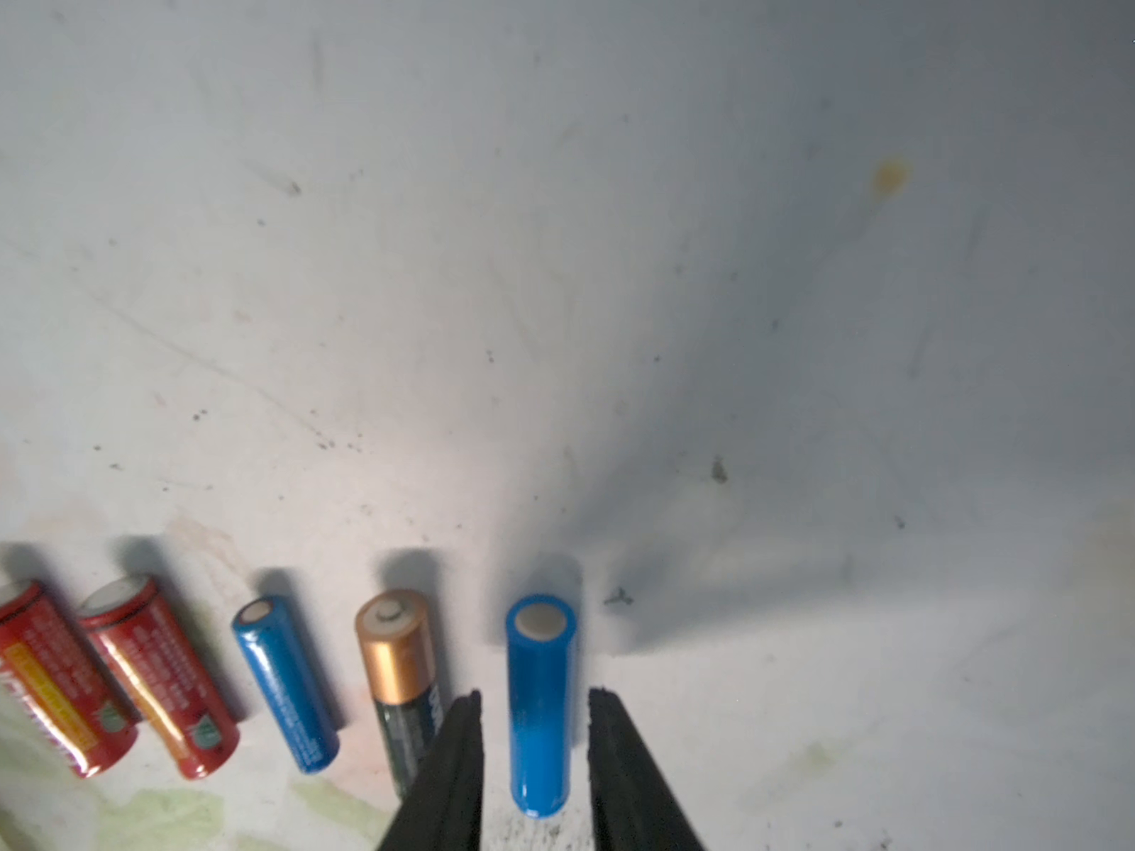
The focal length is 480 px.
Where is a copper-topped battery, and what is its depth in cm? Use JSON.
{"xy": [399, 663], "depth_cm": 9.4}
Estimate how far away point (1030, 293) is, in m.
0.07
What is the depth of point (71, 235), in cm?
7.9
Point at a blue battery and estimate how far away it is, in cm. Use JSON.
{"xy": [540, 707], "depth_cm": 9.6}
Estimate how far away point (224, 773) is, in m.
0.14
